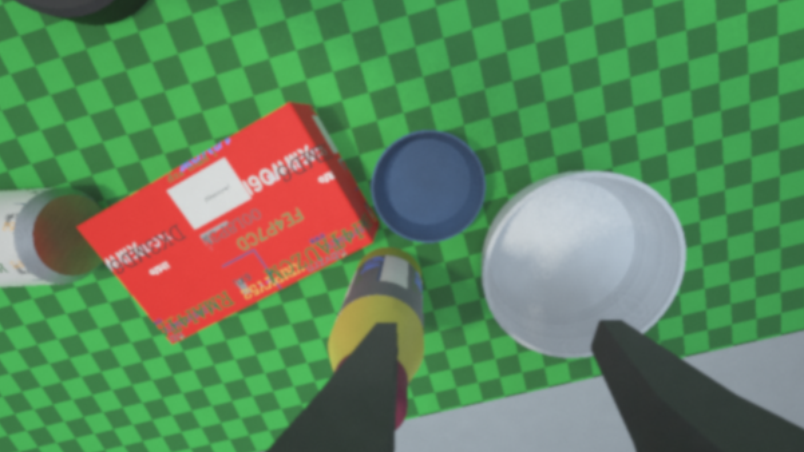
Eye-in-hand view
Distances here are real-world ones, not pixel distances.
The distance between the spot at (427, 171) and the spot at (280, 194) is 8.2cm.
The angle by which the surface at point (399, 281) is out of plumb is 0 deg.
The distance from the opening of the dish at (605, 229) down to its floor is 3.1cm.
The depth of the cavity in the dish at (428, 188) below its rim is 1.8cm.
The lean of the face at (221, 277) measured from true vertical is 90 deg.
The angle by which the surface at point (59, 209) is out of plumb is 0 deg.
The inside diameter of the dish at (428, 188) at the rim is 6.0cm.
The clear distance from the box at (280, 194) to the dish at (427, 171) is 0.7cm.
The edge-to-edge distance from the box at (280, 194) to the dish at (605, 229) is 6.1cm.
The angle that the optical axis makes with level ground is 73 deg.
